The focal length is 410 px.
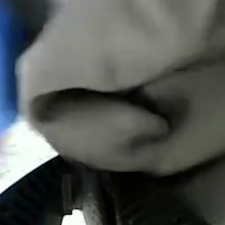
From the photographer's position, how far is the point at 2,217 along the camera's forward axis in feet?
0.327

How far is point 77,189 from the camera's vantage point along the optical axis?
124 millimetres

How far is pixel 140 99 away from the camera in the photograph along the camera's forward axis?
122 mm

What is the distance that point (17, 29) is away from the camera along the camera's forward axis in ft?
0.363

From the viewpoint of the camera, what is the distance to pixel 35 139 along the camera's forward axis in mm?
162

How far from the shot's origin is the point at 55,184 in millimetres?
115

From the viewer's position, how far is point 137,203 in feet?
0.352

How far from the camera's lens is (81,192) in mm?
125
